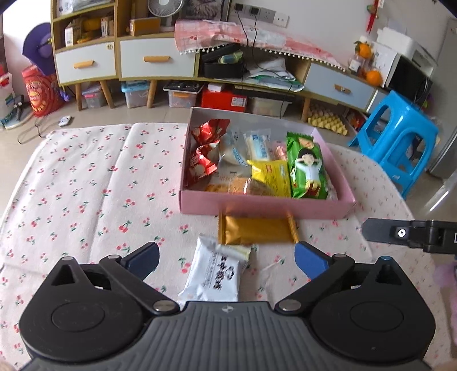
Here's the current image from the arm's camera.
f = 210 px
Of the two objects, the green bag @ (308,181) and the red packet @ (211,130), the one with the shorter real length is the red packet.
Taking the green bag @ (308,181) as reference, the pink box @ (200,202) appears on the left side in the photo.
Since the green bag @ (308,181) won't move, the red packet @ (211,130) must go to the right in the image to meet it.
